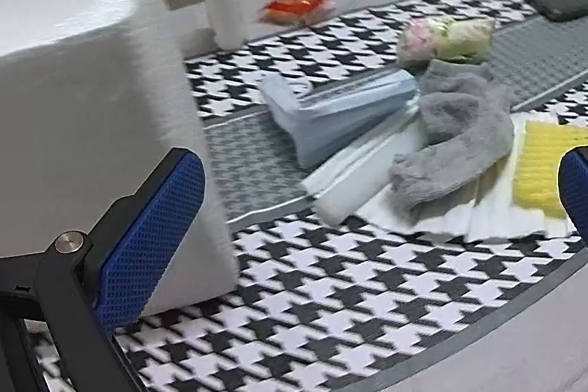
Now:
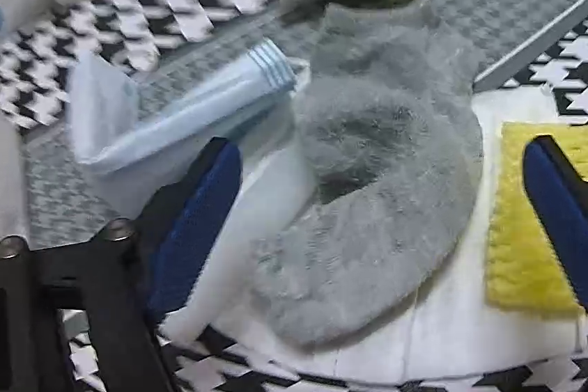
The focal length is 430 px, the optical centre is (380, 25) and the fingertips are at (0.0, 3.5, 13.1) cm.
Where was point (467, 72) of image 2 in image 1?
[507, 102]
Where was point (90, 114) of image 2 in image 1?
[291, 95]
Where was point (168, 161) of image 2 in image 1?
[343, 120]
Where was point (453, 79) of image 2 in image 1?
[500, 103]
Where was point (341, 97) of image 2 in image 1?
[441, 97]
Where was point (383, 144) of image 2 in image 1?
[462, 121]
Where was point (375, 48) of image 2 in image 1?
[457, 83]
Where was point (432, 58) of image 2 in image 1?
[488, 93]
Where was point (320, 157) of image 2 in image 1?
[430, 122]
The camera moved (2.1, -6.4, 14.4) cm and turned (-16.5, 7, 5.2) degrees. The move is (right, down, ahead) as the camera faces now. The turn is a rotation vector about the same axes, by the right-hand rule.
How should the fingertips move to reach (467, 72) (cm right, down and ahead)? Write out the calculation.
Match in image 1: (507, 102)
Lens distortion: small
With the camera's turn undone = (507, 102) rotated by (16.5, -7, -5.2) degrees = (451, -32)
Parallax in y = -32 - 72 = -104 px
Pixels from centre = -32 - 25 = -57 px
Depth = (focal length · move down - pixels from centre · move ahead) / parallax = (430 · (-6.4) - (-57) · 14.4) / (-104) = (-2752 - (-820.8)) / (-104) = -1931.2 / (-104) = 18.6 cm
Right of the camera = (x - centre x) · depth / focal length = (467 - 380) · 18.6 / 430 = 3.8 cm
Down from the camera = (y - centre y) · depth / focal length = (72 - 25) · 18.6 / 430 = 2.0 cm
Offset = (right, down, depth) - fingertips = (3.8, 2.0, 18.6) - (0.0, 3.5, 13.1) = (3.8, -1.5, 5.5) cm
Would closing now pinch that exact spot? no
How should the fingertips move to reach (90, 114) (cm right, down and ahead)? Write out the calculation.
Match in image 1: (291, 95)
Lens distortion: too large to triangulate
Depth by eye ≈ 14.1 cm
Right of the camera ≈ -11.6 cm
Down from the camera ≈ 3.6 cm
Offset = (right, down, depth) - fingertips = (-11.6, 3.6, 14.1) - (0.0, 3.5, 13.1) = (-11.6, 0.1, 1.0) cm
Would closing now pinch that exact spot? no
